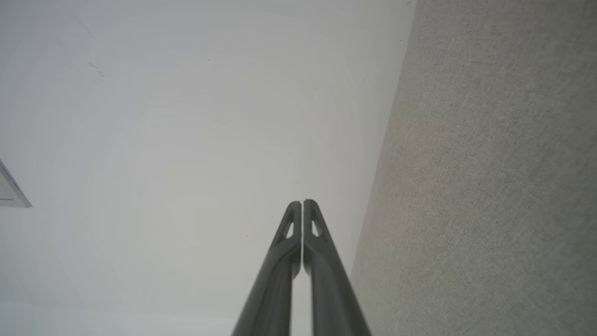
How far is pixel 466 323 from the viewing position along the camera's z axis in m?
0.185

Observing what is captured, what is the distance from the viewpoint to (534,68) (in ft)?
0.438

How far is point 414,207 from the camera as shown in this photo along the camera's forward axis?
0.275m

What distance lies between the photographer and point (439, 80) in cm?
23.6

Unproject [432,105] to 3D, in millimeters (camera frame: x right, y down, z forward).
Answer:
(148, -69, 249)

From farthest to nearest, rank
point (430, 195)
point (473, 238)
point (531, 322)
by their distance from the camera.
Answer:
point (430, 195) > point (473, 238) > point (531, 322)

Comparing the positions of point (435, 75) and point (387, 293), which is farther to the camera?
point (387, 293)

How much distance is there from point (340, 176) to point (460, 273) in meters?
0.376

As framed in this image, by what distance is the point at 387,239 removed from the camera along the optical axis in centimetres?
35.5

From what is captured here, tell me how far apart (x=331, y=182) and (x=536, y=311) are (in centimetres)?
44.3

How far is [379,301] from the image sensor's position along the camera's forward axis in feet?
1.238

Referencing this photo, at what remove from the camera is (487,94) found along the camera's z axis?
0.559ft

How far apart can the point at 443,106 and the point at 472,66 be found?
47 millimetres

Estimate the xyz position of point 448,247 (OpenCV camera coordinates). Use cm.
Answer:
(14.2, 7.4, 21.1)

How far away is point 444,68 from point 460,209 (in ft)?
0.466

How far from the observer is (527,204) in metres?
0.138

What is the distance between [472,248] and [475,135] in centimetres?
9.2

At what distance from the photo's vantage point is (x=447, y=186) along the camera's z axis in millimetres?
216

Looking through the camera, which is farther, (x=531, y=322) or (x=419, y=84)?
(x=419, y=84)

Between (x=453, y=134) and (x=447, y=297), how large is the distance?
0.154 m

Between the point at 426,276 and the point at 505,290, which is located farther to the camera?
the point at 426,276

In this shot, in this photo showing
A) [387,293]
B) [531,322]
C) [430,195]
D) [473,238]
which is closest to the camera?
[531,322]

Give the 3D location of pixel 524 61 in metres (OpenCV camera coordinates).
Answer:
(0.147, -0.069, 0.139)
